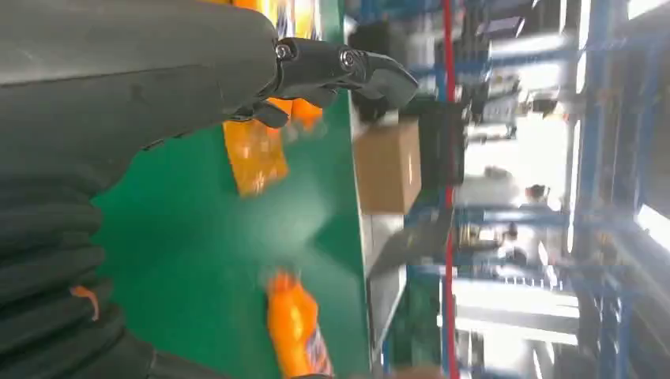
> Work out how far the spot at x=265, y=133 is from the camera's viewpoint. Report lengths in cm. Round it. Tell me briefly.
From the lens, the spot at x=265, y=133 is about 49 centimeters away.
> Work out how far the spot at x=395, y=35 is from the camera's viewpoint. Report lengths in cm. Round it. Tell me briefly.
From the lens, the spot at x=395, y=35 is about 83 centimeters away.
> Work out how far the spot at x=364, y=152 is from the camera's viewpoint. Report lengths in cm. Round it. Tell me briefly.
From the lens, the spot at x=364, y=152 is about 82 centimeters away.
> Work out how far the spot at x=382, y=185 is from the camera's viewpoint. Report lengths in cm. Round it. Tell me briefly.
From the lens, the spot at x=382, y=185 is about 83 centimeters away.
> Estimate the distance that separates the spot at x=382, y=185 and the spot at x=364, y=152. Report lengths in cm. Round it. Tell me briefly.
Taking depth into account, the spot at x=382, y=185 and the spot at x=364, y=152 are 9 centimeters apart.
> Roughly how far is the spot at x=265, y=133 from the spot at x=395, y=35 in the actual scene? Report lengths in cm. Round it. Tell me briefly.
The Euclidean distance from the spot at x=265, y=133 to the spot at x=395, y=35 measures 51 centimeters.
